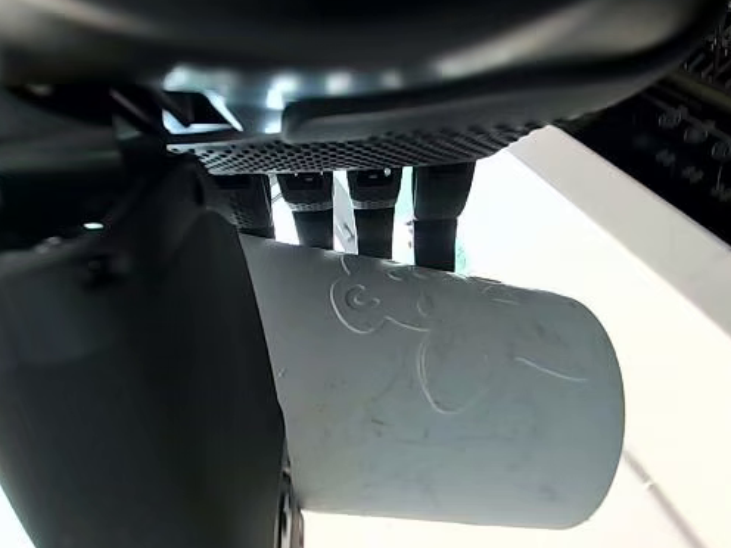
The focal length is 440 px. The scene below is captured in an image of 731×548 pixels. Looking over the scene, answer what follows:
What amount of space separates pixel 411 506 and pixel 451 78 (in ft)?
0.271

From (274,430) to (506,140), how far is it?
60 mm

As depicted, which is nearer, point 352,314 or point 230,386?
point 230,386

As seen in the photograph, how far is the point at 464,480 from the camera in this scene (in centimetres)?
9.3

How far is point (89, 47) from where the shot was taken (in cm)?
4.2

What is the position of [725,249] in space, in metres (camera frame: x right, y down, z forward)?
(0.209, -0.014, 0.262)

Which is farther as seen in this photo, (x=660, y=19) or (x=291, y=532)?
(x=291, y=532)

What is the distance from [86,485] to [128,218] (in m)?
0.029

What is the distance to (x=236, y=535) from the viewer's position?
0.060 m

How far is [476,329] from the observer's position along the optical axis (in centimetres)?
9.9

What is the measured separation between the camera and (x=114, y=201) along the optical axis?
0.155 feet

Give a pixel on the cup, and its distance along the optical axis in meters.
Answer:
[453, 404], 0.092 meters

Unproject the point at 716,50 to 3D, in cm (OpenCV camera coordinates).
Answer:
(30.4, -19.3, 38.9)

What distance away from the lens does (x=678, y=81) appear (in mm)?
383

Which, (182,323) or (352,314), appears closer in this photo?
(182,323)

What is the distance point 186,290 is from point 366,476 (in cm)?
5.9

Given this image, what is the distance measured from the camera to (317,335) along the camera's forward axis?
0.303 feet

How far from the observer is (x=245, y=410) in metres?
0.061
